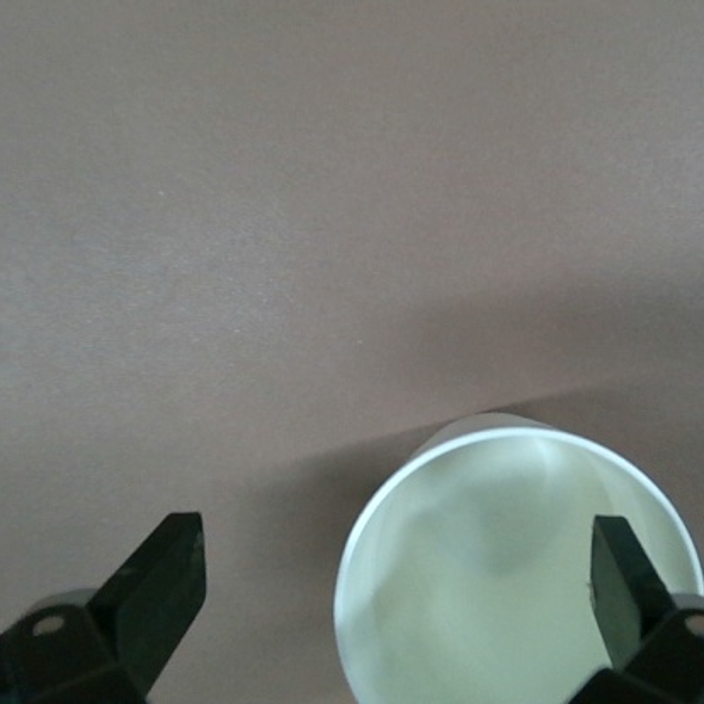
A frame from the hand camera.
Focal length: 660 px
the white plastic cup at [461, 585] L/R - right
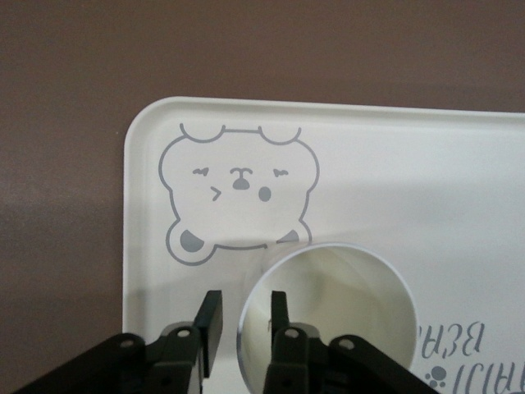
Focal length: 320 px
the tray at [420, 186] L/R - right
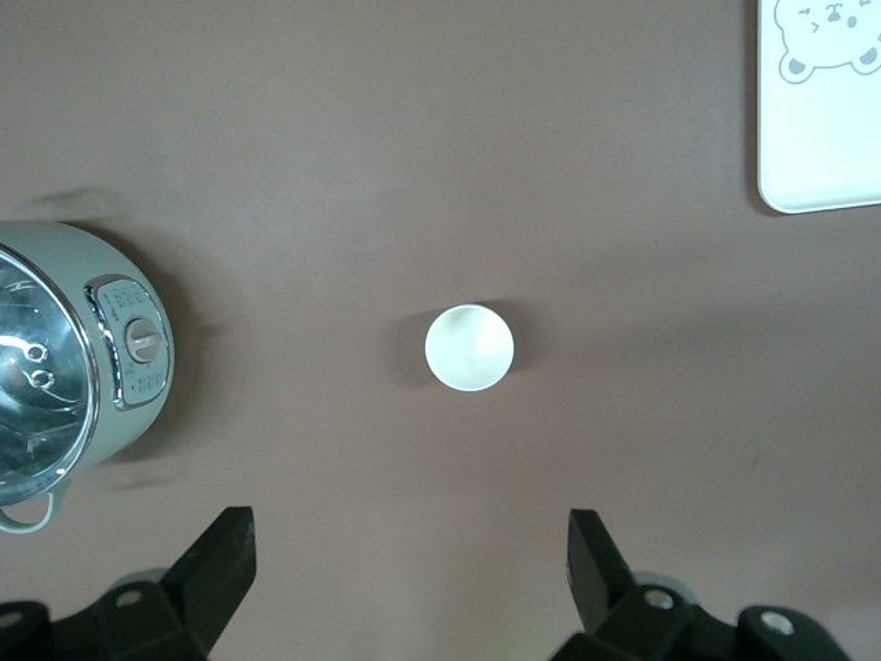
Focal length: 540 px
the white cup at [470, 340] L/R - right
